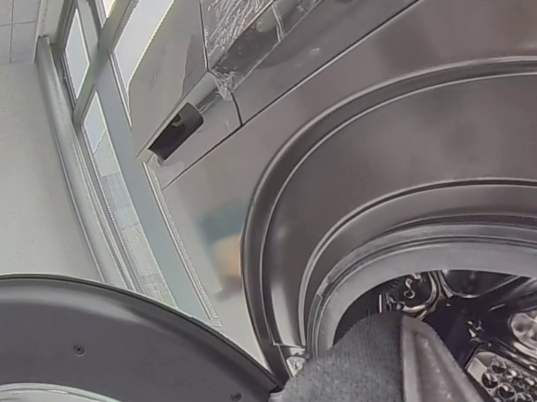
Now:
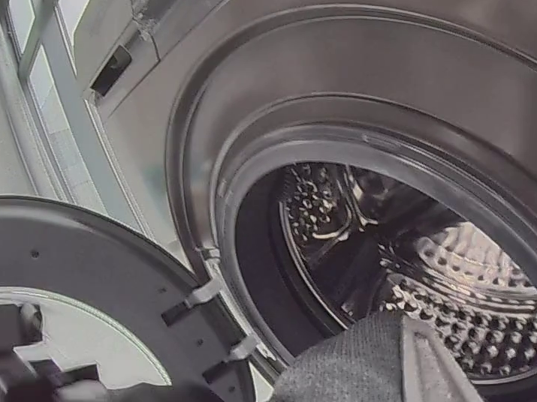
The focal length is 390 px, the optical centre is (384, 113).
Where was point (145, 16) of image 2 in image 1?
[224, 68]
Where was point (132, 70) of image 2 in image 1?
[203, 133]
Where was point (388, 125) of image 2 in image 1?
out of view
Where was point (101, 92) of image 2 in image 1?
[161, 155]
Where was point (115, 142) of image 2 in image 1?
[177, 213]
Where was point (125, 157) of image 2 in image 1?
[189, 232]
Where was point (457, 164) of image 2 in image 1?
out of view
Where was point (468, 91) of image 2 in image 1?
out of view
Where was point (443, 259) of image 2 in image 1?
out of view
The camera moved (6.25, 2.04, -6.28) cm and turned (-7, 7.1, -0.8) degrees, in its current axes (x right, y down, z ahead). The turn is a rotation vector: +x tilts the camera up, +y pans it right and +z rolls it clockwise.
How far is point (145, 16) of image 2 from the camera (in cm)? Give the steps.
Match in image 1: (224, 68)
Lens distortion: too large to triangulate
Depth by eye ≈ 26.7 cm
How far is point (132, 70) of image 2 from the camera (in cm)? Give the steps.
Match in image 1: (203, 133)
Lens distortion: too large to triangulate
Depth by eye ≈ 31.4 cm
